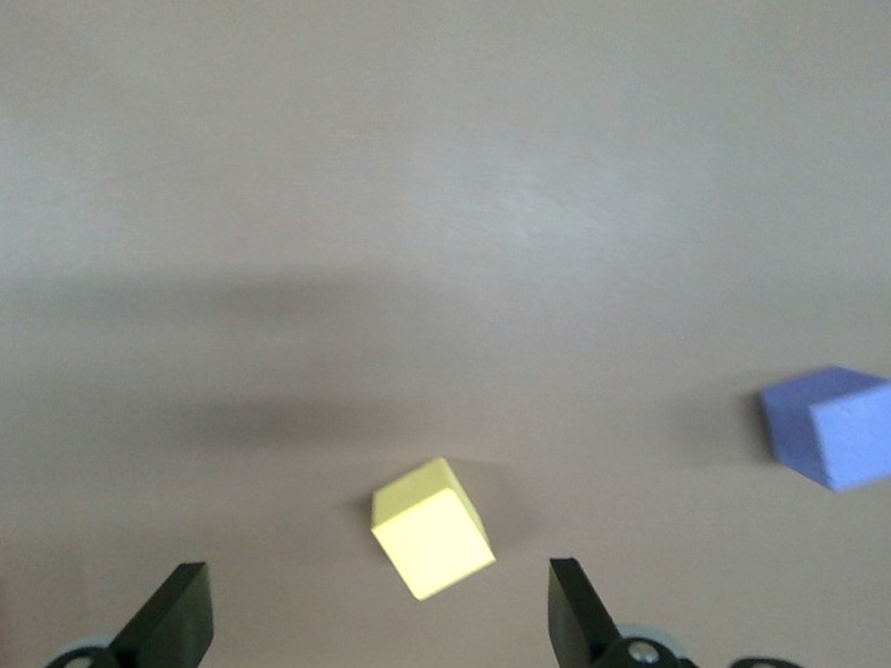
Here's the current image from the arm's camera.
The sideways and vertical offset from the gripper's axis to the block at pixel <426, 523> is 1 inch right and 3 inches down.
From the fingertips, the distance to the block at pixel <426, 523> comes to 9 inches.
